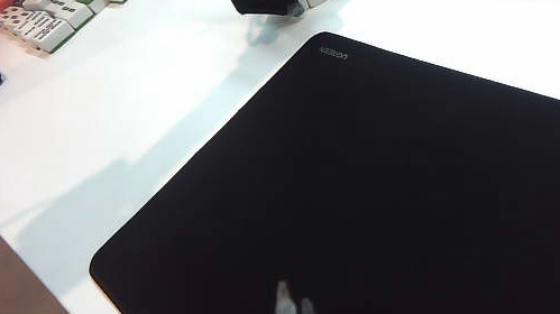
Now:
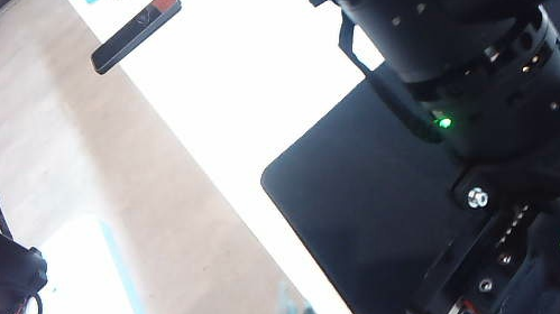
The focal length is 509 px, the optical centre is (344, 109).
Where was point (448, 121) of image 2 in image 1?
moved
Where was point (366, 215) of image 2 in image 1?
[204, 292]
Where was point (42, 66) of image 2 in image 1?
out of view
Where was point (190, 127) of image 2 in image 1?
[9, 215]
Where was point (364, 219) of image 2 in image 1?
[201, 296]
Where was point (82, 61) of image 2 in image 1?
out of view
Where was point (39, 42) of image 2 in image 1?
out of view
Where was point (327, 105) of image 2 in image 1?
[163, 179]
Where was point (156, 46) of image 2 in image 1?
out of view
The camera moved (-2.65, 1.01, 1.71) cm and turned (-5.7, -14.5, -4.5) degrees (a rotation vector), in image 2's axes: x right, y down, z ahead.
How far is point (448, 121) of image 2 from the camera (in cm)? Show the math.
Same point in image 1: it moved, so can't triangulate
Depth ≈ 18.8 cm
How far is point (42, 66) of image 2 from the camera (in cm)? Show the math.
Same point in image 1: out of view, so can't triangulate
Depth ≈ 319.5 cm
